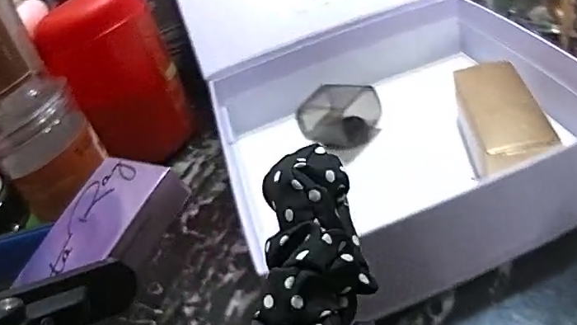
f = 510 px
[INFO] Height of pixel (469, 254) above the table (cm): 1.8
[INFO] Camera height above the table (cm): 21.2
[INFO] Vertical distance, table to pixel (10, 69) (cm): 14.1
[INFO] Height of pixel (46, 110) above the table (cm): 10.5
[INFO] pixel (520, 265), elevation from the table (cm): 0.0
